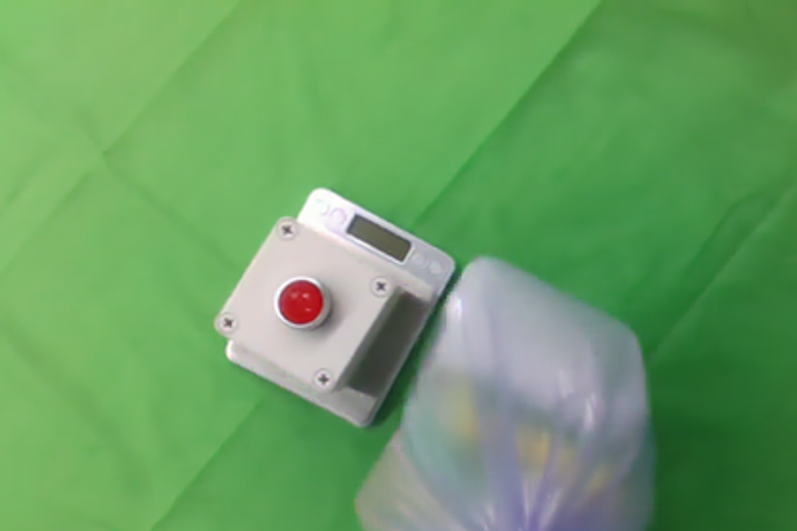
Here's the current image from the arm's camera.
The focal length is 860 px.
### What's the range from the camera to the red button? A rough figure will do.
46 cm

